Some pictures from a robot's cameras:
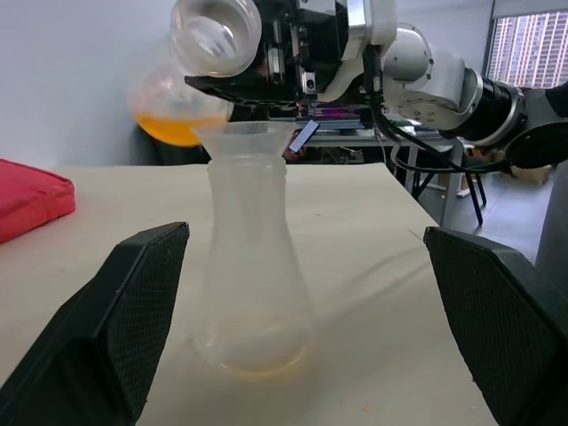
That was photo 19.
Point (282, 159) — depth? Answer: 17.6 cm
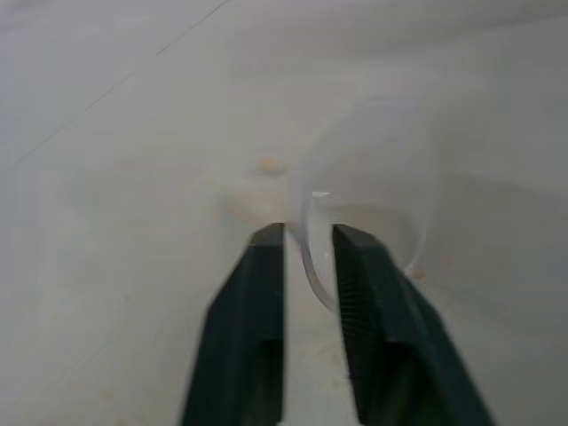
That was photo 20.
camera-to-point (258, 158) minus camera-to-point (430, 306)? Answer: 11.3 cm
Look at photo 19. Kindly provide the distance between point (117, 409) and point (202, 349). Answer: 18.7 cm
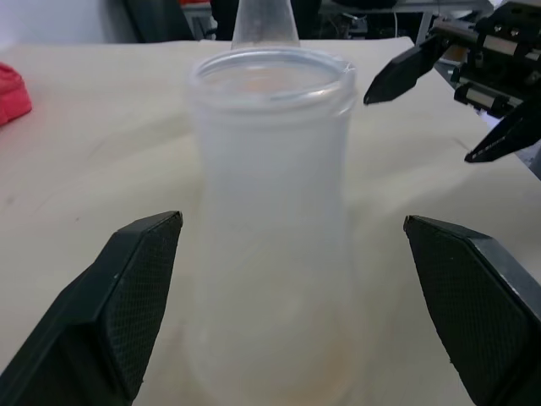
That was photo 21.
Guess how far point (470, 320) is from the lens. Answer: 6.8 cm
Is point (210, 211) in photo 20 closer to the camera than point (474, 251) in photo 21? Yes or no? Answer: No
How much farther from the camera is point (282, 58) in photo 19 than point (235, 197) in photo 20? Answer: 4.4 cm
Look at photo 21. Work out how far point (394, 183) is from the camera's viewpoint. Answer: 25.2 cm
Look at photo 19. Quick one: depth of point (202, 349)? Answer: 24.0 cm
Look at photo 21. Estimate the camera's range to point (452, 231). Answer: 7.9 cm
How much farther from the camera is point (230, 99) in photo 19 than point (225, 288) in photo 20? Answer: 15.9 cm
